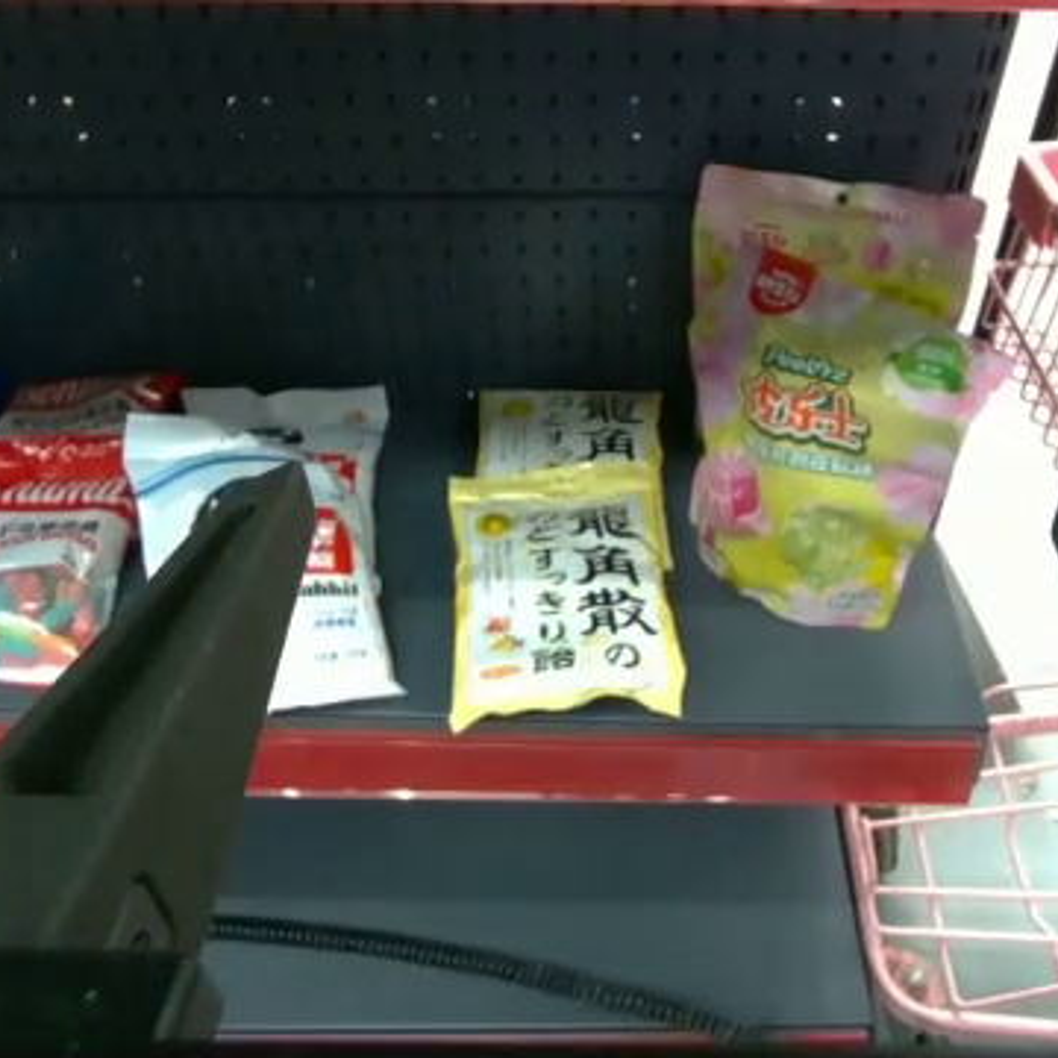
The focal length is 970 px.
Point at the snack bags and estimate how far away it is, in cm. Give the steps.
Pixel: (559, 559)
Edges: (460, 600), (662, 586)
Size in pixels = √((662 - 460)² + (600 - 586)²) = 202 px
Physical size ≈ 11.6 cm
Depth = focal length · physical size / size in pixels = 970 · 11.6 / 202 = 55.7 cm
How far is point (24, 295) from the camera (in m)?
0.655
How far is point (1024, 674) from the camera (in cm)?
106.7
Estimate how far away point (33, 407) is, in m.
0.667
